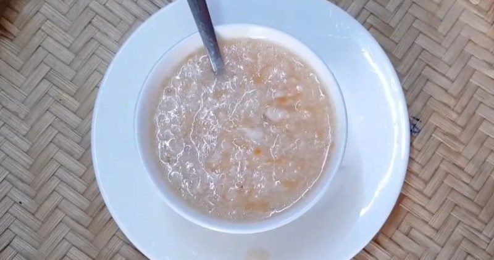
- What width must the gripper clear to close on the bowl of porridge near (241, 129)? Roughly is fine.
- ~0.12 m.
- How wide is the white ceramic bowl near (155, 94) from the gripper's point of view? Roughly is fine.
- ~0.12 m.
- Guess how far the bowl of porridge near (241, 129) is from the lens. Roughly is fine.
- ~0.55 m.
